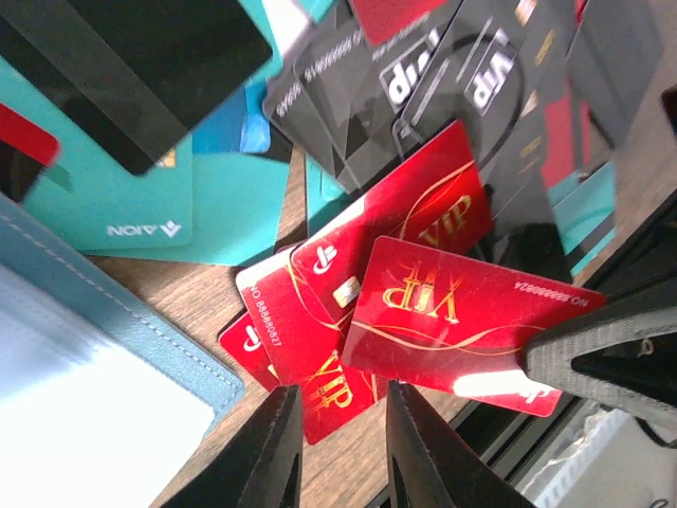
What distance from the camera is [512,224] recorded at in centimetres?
20.4

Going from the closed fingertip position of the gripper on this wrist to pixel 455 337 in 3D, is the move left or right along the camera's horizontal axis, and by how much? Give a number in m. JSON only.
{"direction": "right", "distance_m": 0.041}

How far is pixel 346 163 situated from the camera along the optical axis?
5.67 inches

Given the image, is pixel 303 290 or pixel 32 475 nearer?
pixel 32 475

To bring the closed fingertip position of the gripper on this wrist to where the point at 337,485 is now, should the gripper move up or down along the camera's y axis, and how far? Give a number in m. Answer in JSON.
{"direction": "down", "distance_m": 0.069}

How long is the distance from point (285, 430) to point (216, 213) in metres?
0.074

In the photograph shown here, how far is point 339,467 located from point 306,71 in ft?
0.532

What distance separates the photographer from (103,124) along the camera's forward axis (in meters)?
0.103

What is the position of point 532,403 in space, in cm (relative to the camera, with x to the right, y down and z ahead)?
(7.4, 5.7, 16.0)

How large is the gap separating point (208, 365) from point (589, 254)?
0.238 meters

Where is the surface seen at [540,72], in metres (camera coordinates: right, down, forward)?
(0.090, -0.084, 0.187)

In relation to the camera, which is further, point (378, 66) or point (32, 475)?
point (378, 66)

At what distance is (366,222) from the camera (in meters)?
0.152

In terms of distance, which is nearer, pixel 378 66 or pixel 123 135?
pixel 123 135

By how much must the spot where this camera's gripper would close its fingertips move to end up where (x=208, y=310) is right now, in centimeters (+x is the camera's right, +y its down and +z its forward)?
(-4.4, -1.8, 3.8)

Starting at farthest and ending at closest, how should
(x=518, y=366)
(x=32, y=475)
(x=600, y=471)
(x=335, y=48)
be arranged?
(x=600, y=471), (x=518, y=366), (x=335, y=48), (x=32, y=475)

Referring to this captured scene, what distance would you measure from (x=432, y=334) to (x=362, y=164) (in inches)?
2.65

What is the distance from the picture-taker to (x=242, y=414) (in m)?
0.150

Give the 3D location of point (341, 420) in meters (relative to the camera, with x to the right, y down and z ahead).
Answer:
(-0.001, 0.069, 0.175)

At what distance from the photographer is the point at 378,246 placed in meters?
0.148

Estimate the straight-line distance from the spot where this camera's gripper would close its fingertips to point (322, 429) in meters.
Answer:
0.085

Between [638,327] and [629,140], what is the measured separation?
177mm

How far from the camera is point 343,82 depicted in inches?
5.34

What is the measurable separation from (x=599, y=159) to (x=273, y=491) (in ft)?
0.836

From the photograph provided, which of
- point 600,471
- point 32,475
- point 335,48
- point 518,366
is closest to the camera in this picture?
point 32,475

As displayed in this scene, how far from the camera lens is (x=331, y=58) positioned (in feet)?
0.431

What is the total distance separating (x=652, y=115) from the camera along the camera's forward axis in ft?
0.871
